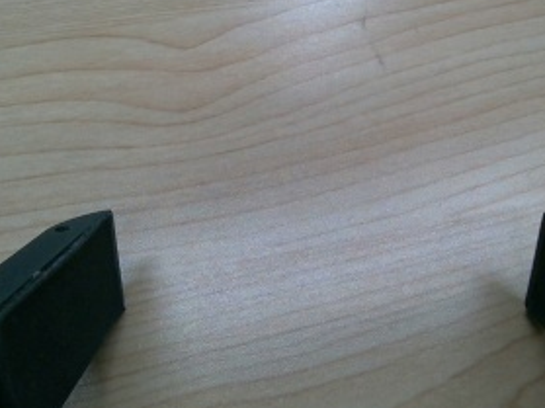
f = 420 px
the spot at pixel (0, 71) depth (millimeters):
128
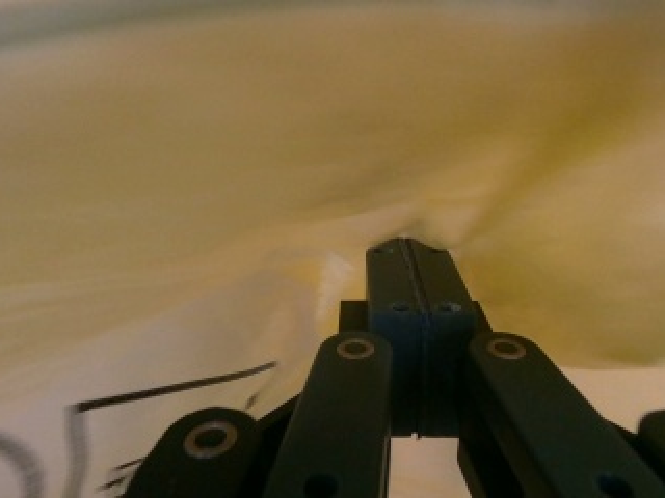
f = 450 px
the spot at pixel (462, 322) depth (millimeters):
79
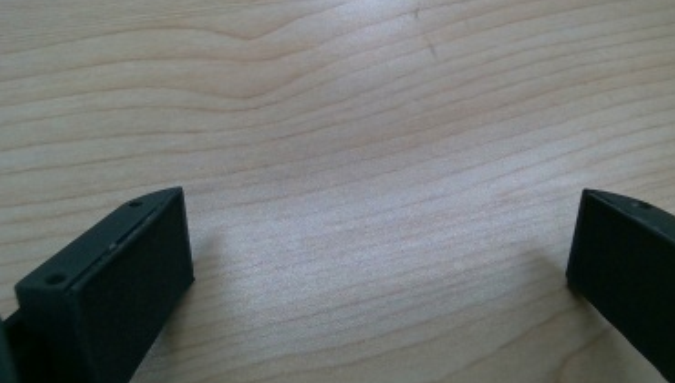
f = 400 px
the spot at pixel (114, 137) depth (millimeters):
112
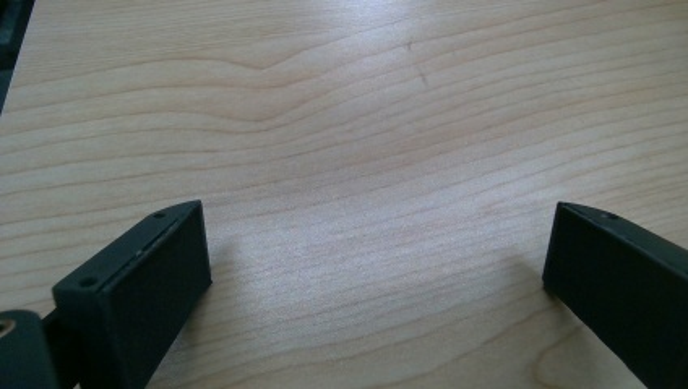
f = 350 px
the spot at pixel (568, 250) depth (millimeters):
75
